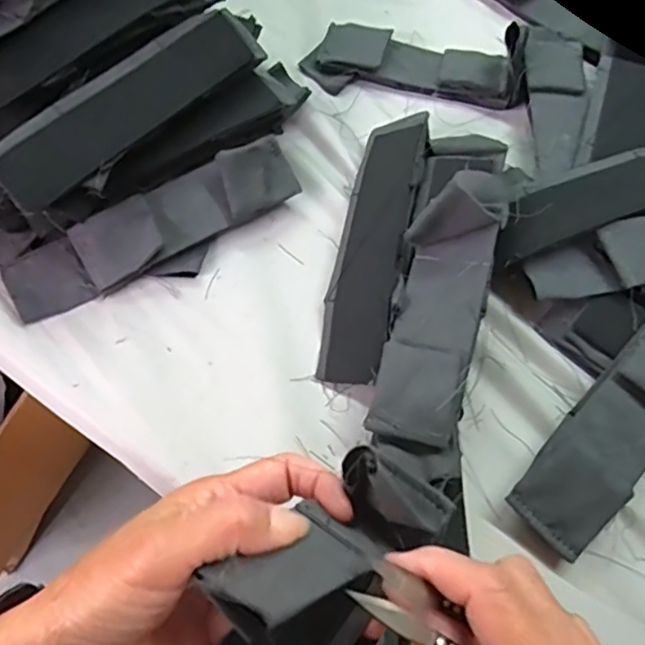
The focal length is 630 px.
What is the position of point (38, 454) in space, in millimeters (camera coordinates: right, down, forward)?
(-388, 180, 861)

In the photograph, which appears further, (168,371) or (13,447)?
(13,447)

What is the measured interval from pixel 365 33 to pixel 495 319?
0.267 meters

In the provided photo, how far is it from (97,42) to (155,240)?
0.127 metres

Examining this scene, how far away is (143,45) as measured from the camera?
40.2cm

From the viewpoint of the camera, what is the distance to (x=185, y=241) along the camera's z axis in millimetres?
410

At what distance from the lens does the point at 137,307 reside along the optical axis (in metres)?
0.407

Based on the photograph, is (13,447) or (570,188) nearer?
(570,188)

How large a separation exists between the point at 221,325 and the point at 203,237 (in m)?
0.061

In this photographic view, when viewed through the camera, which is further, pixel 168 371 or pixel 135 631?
pixel 168 371

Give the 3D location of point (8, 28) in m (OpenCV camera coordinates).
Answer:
(-0.184, -0.173, 0.369)

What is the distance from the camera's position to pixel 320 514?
0.258 metres

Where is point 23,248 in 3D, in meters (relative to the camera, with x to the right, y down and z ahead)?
(-0.198, -0.049, 0.417)

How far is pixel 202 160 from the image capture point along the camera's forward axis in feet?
1.405

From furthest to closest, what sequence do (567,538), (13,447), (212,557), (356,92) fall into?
(13,447), (356,92), (567,538), (212,557)

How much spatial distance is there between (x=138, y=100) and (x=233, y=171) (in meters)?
0.072

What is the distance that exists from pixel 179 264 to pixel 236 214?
1.98 inches

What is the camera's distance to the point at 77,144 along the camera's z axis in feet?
1.223

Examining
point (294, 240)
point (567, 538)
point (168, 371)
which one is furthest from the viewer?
point (294, 240)

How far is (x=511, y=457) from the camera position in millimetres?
361

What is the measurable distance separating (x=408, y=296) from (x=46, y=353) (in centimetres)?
22.6

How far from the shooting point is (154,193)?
0.416 meters

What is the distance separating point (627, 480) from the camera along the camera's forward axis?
0.335 metres
